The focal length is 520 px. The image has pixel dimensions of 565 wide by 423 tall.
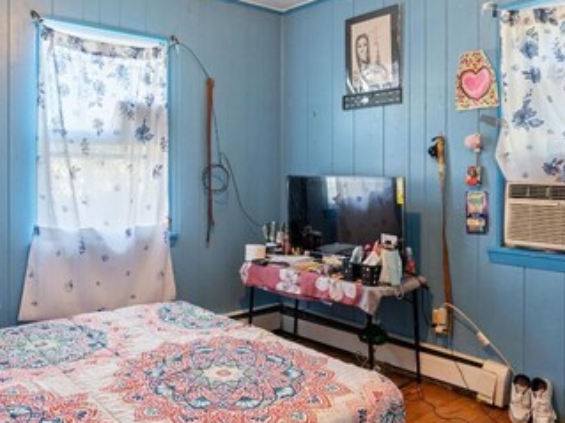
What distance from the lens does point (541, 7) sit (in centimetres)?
272

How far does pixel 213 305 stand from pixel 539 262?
6.84ft

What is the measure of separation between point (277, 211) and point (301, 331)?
94 centimetres

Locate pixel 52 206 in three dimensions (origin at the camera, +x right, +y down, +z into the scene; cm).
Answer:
(-134, -3, 291)

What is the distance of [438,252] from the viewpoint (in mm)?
3266

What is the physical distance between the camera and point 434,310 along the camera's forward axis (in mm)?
3258

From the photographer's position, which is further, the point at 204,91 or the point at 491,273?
the point at 204,91

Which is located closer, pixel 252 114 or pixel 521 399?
pixel 521 399

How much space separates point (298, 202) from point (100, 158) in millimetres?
1363

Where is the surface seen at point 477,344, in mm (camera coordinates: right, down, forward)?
(1075, 734, 3139)

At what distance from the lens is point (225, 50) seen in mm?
3744

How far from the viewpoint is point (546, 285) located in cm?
285

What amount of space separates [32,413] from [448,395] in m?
2.33

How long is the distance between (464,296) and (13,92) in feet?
9.25

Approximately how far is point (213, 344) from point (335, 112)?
6.82 feet

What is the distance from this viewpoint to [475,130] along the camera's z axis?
303 cm

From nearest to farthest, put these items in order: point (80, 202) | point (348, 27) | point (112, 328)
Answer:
point (112, 328) → point (80, 202) → point (348, 27)

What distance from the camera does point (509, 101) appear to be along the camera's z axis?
2865 millimetres

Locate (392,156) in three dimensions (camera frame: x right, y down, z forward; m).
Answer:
(0.69, -0.36, 3.45)

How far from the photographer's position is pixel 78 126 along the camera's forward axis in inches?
118

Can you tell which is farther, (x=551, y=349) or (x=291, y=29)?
(x=291, y=29)

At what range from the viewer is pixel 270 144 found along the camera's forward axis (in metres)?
4.09

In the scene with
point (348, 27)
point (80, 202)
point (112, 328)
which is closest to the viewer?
point (112, 328)
